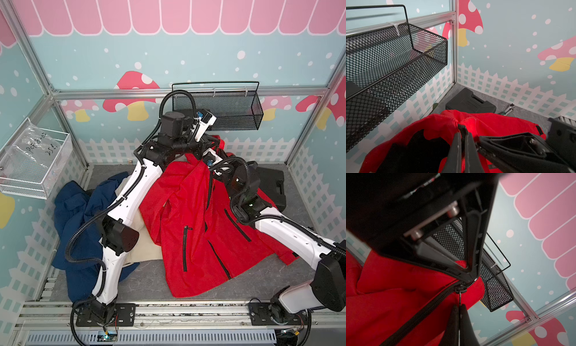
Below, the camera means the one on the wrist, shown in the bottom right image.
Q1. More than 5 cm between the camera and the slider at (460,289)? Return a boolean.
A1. true

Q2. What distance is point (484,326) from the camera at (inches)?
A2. approx. 21.7 in

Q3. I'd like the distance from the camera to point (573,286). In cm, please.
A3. approx. 46.0 cm

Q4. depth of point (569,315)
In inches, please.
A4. approx. 17.1 in

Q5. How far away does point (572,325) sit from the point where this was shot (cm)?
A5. approx. 40.6 cm

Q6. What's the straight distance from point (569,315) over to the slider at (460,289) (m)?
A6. approx. 0.610 m

